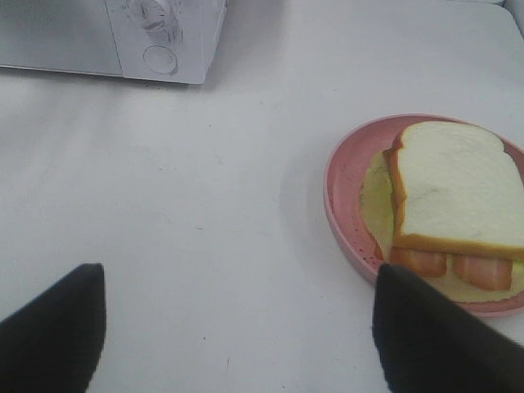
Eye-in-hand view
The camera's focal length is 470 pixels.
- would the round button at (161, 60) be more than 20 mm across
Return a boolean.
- true
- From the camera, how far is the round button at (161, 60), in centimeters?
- around 50.3 cm
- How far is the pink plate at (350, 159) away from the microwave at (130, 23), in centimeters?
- around 25.6 cm
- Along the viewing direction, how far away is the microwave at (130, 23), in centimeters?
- around 47.2 cm
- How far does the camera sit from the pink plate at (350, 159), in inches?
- around 17.8 in
